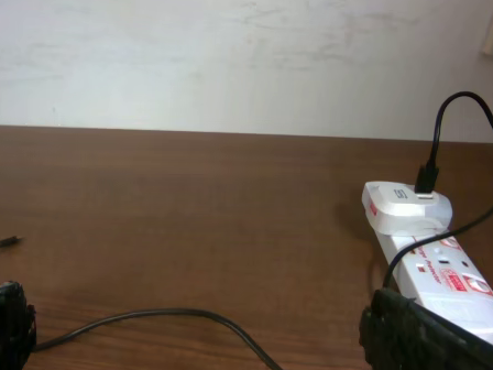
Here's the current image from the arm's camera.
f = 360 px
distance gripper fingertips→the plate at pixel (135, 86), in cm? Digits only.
can't see any plate
For the socket at pixel (441, 278), what's the left/right correction for the gripper, in cm? Digits only. Positive means right.
19.8
